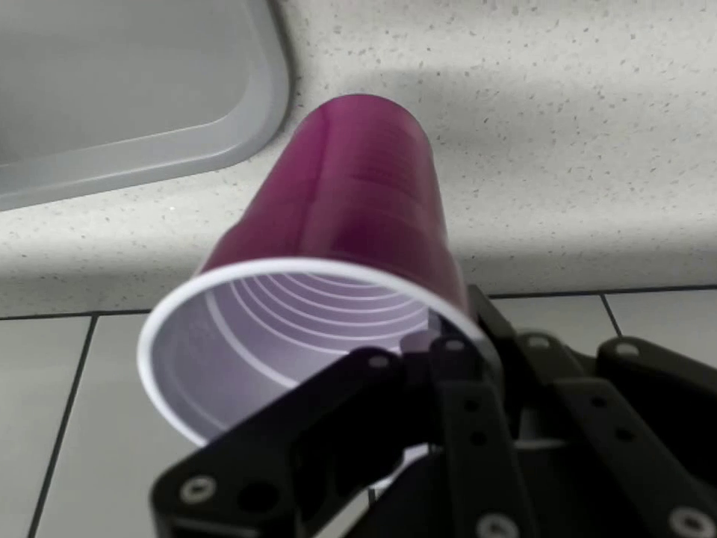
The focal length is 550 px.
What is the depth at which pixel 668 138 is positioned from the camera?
328mm

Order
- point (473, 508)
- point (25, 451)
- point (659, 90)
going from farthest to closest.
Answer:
point (25, 451) → point (659, 90) → point (473, 508)

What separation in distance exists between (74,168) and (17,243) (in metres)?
0.098

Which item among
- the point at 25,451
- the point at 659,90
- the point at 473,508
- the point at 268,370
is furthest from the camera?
the point at 25,451

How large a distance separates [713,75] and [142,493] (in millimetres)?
414

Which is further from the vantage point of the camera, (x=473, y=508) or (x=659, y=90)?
(x=659, y=90)

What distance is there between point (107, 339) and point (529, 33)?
35.2 cm

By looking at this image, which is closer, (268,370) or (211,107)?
(268,370)

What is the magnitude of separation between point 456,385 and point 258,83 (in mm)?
216

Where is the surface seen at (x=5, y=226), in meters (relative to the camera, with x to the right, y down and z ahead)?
(-0.225, -0.027, 0.349)

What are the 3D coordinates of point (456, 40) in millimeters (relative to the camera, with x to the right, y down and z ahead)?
(49, -114, 271)

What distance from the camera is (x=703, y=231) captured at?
1.307 ft

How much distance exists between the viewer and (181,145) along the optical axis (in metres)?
0.297

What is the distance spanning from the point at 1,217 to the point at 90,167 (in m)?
0.088

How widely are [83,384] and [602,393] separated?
0.380 m

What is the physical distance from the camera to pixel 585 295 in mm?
448

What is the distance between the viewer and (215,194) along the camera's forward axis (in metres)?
0.339

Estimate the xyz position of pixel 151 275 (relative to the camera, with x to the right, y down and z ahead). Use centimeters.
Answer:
(-15.0, 0.5, 39.4)

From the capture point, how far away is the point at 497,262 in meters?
0.410

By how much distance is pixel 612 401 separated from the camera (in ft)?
0.314

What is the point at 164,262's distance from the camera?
1.260 ft

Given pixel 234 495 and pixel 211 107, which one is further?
pixel 211 107

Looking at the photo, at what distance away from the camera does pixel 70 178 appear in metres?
0.303
